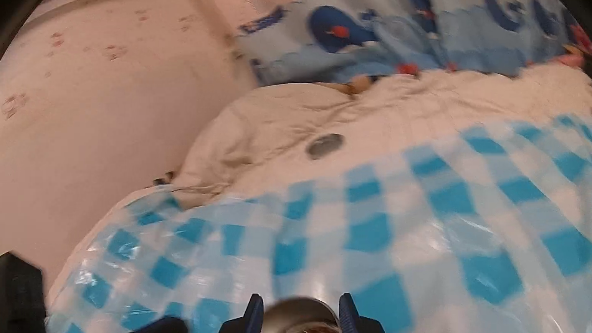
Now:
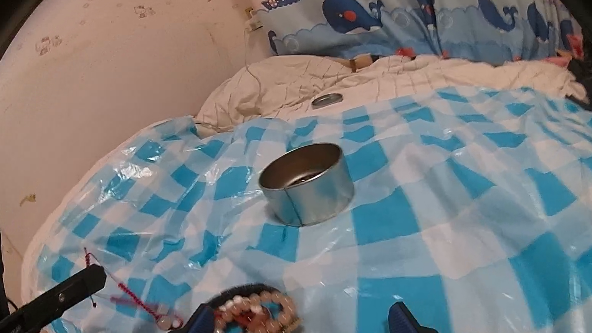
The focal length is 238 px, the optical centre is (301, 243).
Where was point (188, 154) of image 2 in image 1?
[166, 240]
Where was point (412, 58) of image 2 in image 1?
[417, 75]
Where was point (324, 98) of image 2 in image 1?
[321, 142]
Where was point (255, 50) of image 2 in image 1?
[240, 81]
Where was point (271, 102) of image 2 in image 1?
[261, 147]
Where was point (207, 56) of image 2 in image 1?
[190, 93]
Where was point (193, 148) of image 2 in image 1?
[171, 231]
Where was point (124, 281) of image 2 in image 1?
out of view
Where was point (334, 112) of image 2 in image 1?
[335, 172]
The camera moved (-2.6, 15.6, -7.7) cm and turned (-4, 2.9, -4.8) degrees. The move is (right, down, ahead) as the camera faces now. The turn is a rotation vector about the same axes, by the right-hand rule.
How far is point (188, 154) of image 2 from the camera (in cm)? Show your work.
Match in image 1: (166, 240)
Lens distortion: too large to triangulate
Depth ≈ 49.0 cm
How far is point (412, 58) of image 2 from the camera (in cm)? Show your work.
Match in image 1: (417, 75)
Lens distortion: too large to triangulate
Depth ≈ 67.2 cm
